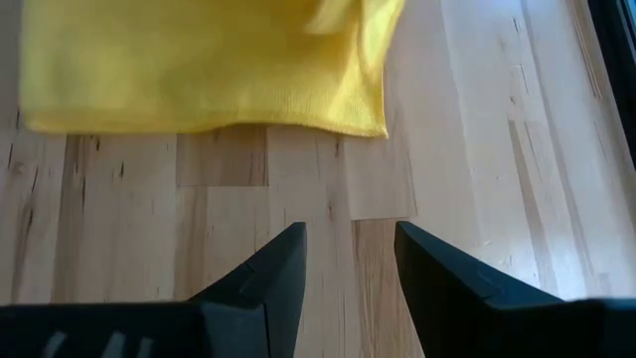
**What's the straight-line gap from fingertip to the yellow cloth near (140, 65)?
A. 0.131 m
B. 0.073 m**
A. 0.131 m

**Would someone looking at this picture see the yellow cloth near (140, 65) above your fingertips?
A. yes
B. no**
A. yes

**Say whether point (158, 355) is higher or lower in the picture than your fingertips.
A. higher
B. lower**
B. lower

